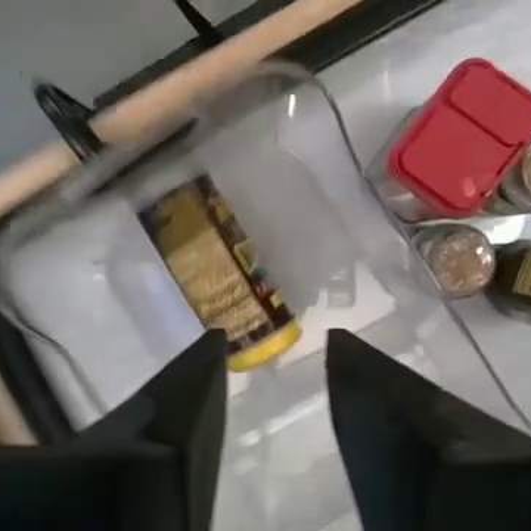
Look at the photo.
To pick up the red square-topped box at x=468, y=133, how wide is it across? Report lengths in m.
About 0.047 meters
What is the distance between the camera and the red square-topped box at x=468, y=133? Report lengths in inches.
About 8.4 inches
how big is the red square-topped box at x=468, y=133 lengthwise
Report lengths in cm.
About 6.6 centimeters
